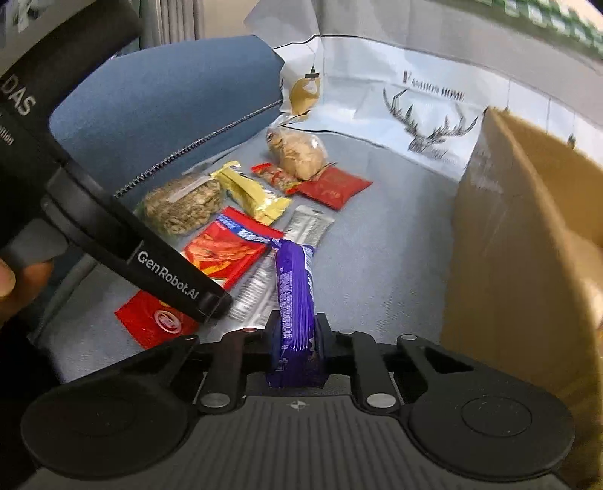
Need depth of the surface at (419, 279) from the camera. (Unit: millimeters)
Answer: 223 millimeters.
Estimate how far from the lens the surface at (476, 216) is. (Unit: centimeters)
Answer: 18.8 centimeters.
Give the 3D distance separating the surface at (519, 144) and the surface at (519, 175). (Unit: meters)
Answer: 0.190 meters.
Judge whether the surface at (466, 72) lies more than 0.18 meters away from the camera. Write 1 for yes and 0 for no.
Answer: 1
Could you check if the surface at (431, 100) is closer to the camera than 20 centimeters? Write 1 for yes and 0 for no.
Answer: 0
